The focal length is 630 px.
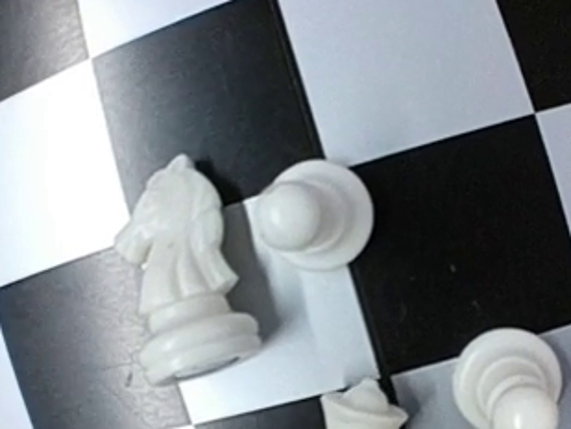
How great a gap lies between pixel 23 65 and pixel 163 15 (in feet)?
0.091

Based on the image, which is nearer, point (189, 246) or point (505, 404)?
point (505, 404)

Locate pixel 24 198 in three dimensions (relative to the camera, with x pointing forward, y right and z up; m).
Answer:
(0.105, -0.045, 0.003)

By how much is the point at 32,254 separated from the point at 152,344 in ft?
0.115

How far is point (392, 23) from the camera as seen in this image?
0.092 m

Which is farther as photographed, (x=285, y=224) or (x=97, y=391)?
(x=97, y=391)

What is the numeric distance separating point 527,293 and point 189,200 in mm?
51

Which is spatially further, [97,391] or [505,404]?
[97,391]

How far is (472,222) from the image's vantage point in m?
0.089

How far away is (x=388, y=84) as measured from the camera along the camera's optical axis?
9.2 cm

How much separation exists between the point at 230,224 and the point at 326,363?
0.026 metres

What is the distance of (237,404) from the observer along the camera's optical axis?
3.79 inches

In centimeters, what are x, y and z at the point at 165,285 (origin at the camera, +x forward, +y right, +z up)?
(8.7, -1.7, -1.0)

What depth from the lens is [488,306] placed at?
0.089m

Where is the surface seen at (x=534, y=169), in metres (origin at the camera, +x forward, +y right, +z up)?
(0.087, 0.036, 0.007)

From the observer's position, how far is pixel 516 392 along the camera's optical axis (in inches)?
2.66

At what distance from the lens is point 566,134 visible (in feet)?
0.284

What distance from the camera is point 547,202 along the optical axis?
87 mm

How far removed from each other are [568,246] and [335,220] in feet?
0.114

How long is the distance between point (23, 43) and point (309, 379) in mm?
77

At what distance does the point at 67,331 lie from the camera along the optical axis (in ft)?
0.337
